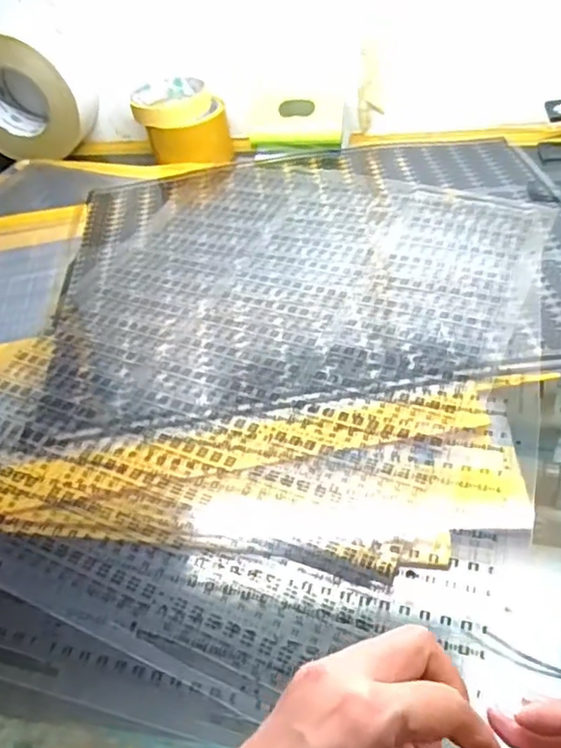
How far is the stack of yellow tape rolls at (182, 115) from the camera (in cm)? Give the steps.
Endpoints: (134, 119), (227, 119)
True span ≈ 10.2 cm
Span in pixels = 227 - 134 = 93 px
Focal length ≈ 620 px
Distance from the camera = focal length * true span / span in pixels = 620 * 10.2 / 93 = 68.0 cm
